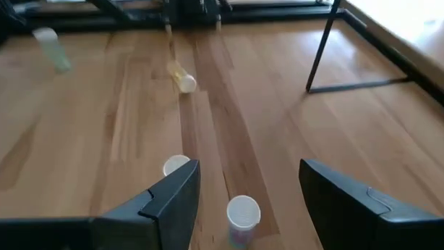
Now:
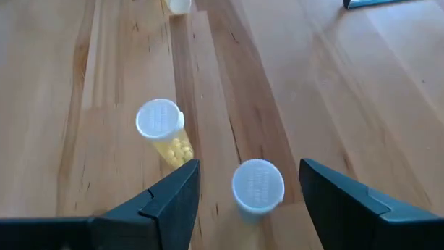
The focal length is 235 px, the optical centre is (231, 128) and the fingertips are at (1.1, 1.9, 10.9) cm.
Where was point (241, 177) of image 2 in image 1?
[233, 205]
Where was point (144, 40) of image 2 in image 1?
[159, 111]
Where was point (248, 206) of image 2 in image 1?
[237, 225]
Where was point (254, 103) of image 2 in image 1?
[241, 161]
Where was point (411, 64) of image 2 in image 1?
[354, 135]
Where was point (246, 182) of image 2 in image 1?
[237, 209]
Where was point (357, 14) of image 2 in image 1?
[316, 97]
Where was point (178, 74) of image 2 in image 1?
[185, 136]
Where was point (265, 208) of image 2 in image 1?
[249, 226]
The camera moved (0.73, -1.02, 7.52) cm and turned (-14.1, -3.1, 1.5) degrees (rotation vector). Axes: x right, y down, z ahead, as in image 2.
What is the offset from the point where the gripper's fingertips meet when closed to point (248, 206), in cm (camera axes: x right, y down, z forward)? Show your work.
Same point in image 1: (237, 225)
Lens distortion: small
Without the rotation = (237, 225) rotated by (14.1, 3.1, -1.5) degrees = (251, 162)
Shift in y = 162 - 206 = -44 px
Pixels from centre = 162 - 128 = 34 px
Depth = (focal length × move down - pixels from centre × move ahead) / shift = (235 × (-1.02) - 34 × 7.52) / (-44) = (-239.7 - 255.68) / (-44) = -495.38 / (-44) = 11.3 cm
Right of the camera = (x - centre x) × depth / focal length = (248 - 231) × 11.3 / 235 = 0.8 cm
Down from the camera = (y - centre y) × depth / focal length = (206 - 128) × 11.3 / 235 = 3.8 cm
From the fingertips = (right, down, depth) - fingertips = (0.8, 3.8, 11.3) - (1.1, 1.9, 10.9) = (-0.3, 1.9, 0.4) cm
Would closing now pinch that exact spot? no
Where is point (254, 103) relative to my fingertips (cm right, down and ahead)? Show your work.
Same point in image 1: (241, 161)
Lens distortion: small
Without the rotation = (241, 161) rotated by (14.1, 3.1, -1.5) degrees = (254, 102)
Shift in y = 102 - 103 = -1 px, too small to triangulate
Depth by eye ≈ 21.4 cm
Right of the camera = (x - centre x) × depth / focal length = (254 - 231) × 21.4 / 235 = 2.1 cm
Down from the camera = (y - centre y) × depth / focal length = (103 - 128) × 21.4 / 235 = -2.3 cm
From the fingertips = (right, down, depth) - fingertips = (2.1, -2.3, 21.4) - (1.1, 1.9, 10.9) = (1.0, -4.2, 10.5) cm
Would closing now pinch that exact spot? no
